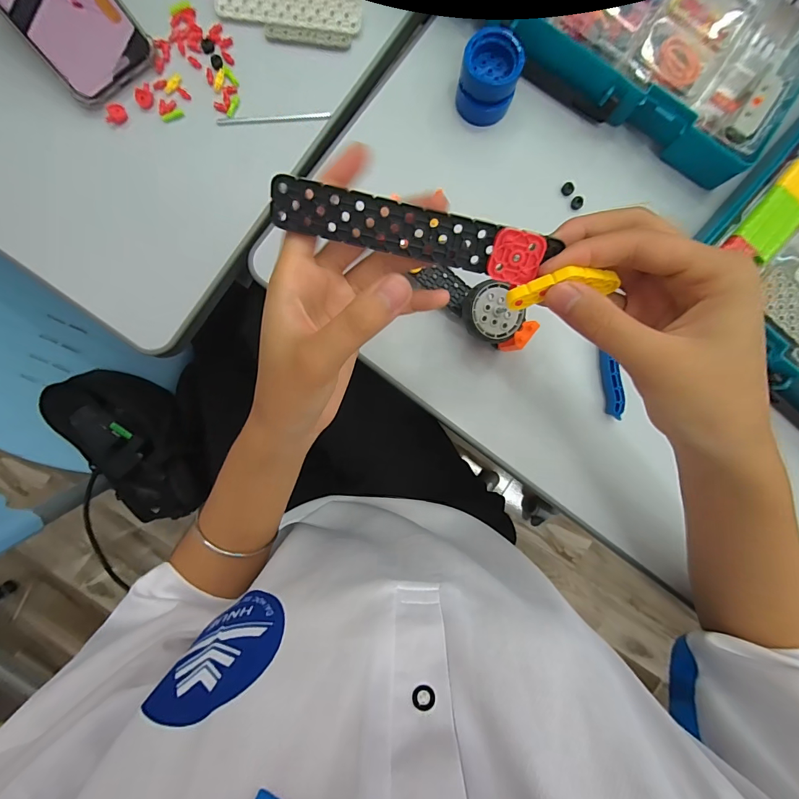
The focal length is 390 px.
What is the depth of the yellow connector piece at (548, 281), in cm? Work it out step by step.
Opposite edges: (506, 296), (618, 277)
True size ~ 5.9 cm
Apparent size = sqrt((618 - 506)**2 + (296 - 277)**2) = 114 px
Depth = focal length * true size / apparent size = 390 * 5.9 / 114 = 20.2 cm
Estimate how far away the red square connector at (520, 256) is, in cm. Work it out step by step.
Opposite edges: (525, 231), (508, 284)
True size ~ 2.9 cm
Apparent size = sqrt((525 - 508)**2 + (284 - 231)**2) = 56 px
Depth = focal length * true size / apparent size = 390 * 2.9 / 56 = 20.2 cm
